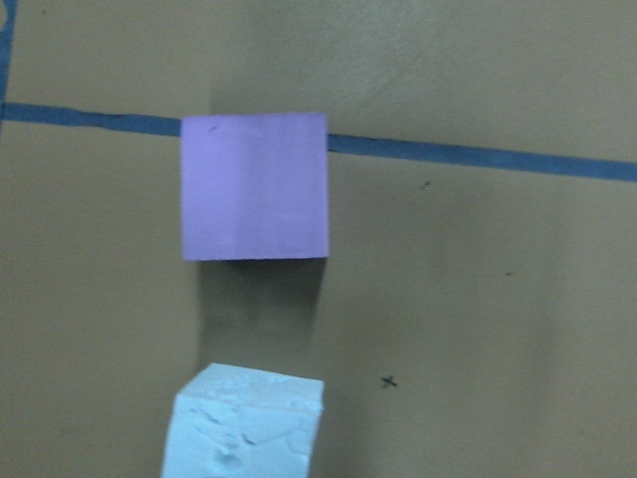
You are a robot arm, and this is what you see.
Measured from the camera, the spot at (257, 191) is 187 millimeters away.
The real-world distance between the spot at (197, 357) and the spot at (28, 165) is approximately 140 millimeters.
The camera is separated from the spot at (332, 101) by 249 millimeters.
As far as I can tell, the spot at (28, 165) is 252 millimeters from the camera.
